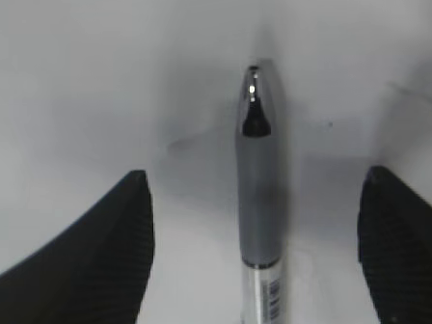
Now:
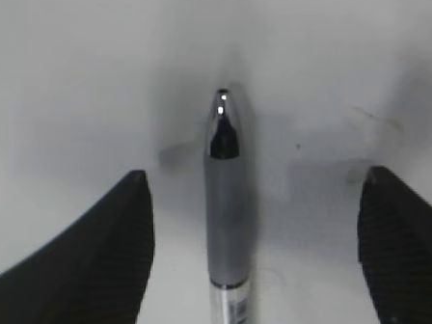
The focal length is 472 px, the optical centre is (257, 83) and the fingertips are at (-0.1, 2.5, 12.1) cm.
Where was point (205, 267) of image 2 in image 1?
[237, 246]
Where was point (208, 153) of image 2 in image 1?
[240, 131]
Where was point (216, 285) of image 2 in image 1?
[248, 265]
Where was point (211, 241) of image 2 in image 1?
[243, 219]
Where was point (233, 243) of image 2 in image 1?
[266, 222]
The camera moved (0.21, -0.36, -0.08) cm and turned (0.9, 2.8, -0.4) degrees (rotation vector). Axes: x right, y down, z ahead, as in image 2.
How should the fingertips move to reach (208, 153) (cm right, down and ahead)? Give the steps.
Same point in image 1: (240, 131)
Lens distortion: small
With the camera's turn undone = (240, 131) rotated by (-0.9, -2.8, 0.4) degrees = (216, 138)
Parallax in y = 138 - 153 = -15 px
Pixels from centre = 138 - 83 = 55 px
Depth = (focal length * move down - pixels from centre * move ahead) / parallax = (472 * (-0.36) - 55 * (-0.08)) / (-15) = (-169.92 - (-4.4)) / (-15) = -165.52 / (-15) = 11.0 cm
Right of the camera = (x - centre x) * depth / focal length = (208 - 257) * 11.0 / 472 = -1.1 cm
Down from the camera = (y - centre y) * depth / focal length = (153 - 83) * 11.0 / 472 = 1.6 cm
Offset = (right, down, depth) - fingertips = (-1.1, 1.6, 11.0) - (-0.1, 2.5, 12.1) = (-1.0, -0.9, -1.1) cm
Between the fingers? maybe
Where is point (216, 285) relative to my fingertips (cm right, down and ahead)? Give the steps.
Same point in image 1: (248, 265)
Lens distortion: small
With the camera's turn undone = (248, 265) rotated by (-0.9, -2.8, 0.4) degrees = (223, 274)
Parallax in y = 274 - 285 = -11 px
Pixels from centre = 274 - 83 = 191 px
Depth = (focal length * move down - pixels from centre * move ahead) / parallax = (472 * (-0.36) - 191 * (-0.08)) / (-11) = (-169.92 - (-15.28)) / (-11) = -154.64 / (-11) = 14.1 cm
Right of the camera = (x - centre x) * depth / focal length = (216 - 257) * 14.1 / 472 = -1.2 cm
Down from the camera = (y - centre y) * depth / focal length = (285 - 83) * 14.1 / 472 = 6.0 cm
Offset = (right, down, depth) - fingertips = (-1.2, 6.0, 14.1) - (-0.1, 2.5, 12.1) = (-1.1, 3.5, 2.0) cm
Between the fingers? no
